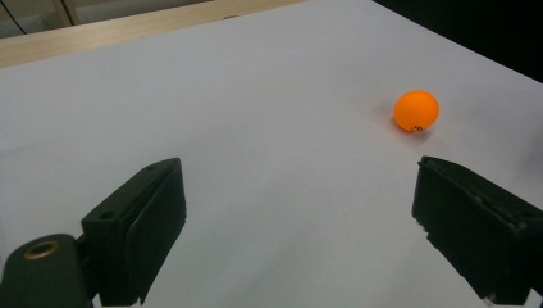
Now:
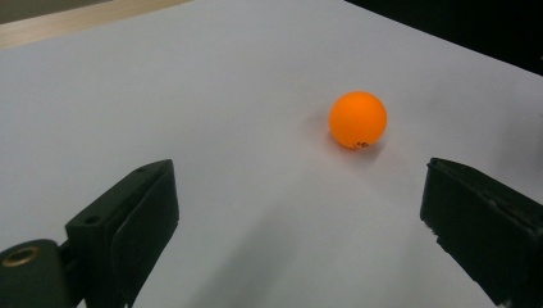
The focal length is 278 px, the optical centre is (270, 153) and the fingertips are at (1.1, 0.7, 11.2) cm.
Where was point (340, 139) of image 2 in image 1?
[400, 123]
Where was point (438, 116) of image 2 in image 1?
[477, 118]
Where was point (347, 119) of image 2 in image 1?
[408, 109]
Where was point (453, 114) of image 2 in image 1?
[490, 119]
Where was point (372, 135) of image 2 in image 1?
[425, 122]
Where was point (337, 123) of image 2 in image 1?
[400, 112]
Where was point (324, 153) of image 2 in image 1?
[386, 133]
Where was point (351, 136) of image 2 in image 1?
[410, 122]
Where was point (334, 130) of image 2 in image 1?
[397, 116]
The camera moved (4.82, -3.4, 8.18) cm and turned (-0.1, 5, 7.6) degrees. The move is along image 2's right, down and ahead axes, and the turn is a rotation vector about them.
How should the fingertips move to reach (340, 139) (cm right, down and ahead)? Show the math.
Match in image 1: (400, 123)
Lens distortion: small
Corrected for the turn = (400, 123) rotated by (0.1, -5, -7.6) degrees = (367, 109)
Shift in y = 109 − 139 = -30 px
Pixels from centre = 109 − 153 = -44 px
Depth = (focal length × move down − pixels from centre × move ahead) / shift = (278 × (-3.4) − (-44) × 8.18) / (-30) = (-945.2 − (-359.92)) / (-30) = -585.28 / (-30) = 19.5 cm
Right of the camera = (x − centre x) × depth / focal length = (340 − 270) × 19.5 / 278 = 4.9 cm
Down from the camera = (y − centre y) × depth / focal length = (139 − 153) × 19.5 / 278 = -1.0 cm
From the fingertips = (right, down, depth) − fingertips = (4.9, -1.0, 19.5) − (1.1, 0.7, 11.2) = (3.8, -1.7, 8.3) cm
Between the fingers? no
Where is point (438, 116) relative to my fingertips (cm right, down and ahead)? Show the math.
Match in image 1: (477, 118)
Lens distortion: small
Corrected for the turn = (477, 118) rotated by (0.1, -5, -7.6) degrees = (436, 96)
Shift in y = 96 − 116 = -20 px
Pixels from centre = 96 − 153 = -57 px
Depth = (focal length × move down − pixels from centre × move ahead) / shift = (278 × (-3.4) − (-57) × 8.18) / (-20) = (-945.2 − (-466.26)) / (-20) = -478.94 / (-20) = 23.9 cm
Right of the camera ≈ 14.6 cm
Down from the camera ≈ -3.2 cm
From the fingertips = (right, down, depth) − fingertips = (14.6, -3.2, 23.9) − (1.1, 0.7, 11.2) = (13.5, -3.9, 12.7) cm
Between the fingers? no
